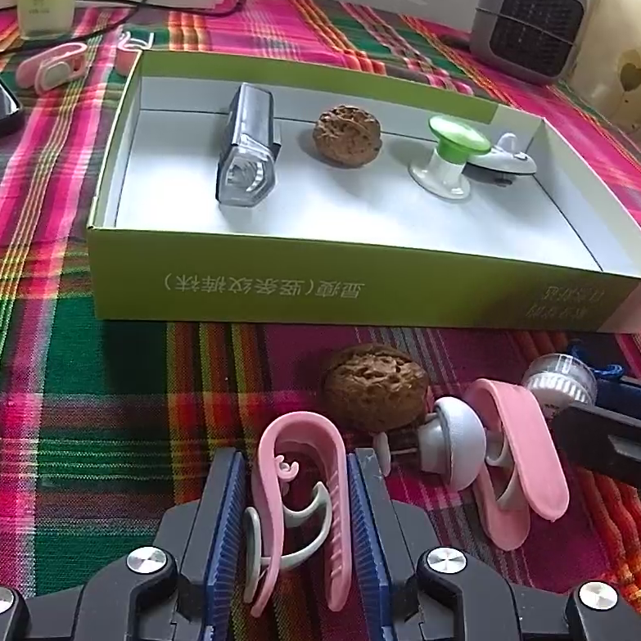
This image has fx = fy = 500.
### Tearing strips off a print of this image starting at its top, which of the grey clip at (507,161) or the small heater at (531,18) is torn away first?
The small heater

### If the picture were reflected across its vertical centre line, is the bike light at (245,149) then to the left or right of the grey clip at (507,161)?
Right

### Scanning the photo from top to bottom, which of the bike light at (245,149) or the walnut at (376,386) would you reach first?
The bike light

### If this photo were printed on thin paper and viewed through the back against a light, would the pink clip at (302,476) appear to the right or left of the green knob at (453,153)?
Right

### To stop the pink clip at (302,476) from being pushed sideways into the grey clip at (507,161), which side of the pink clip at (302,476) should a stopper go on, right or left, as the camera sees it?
Right

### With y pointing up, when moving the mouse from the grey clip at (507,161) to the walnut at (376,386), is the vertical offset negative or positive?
Negative

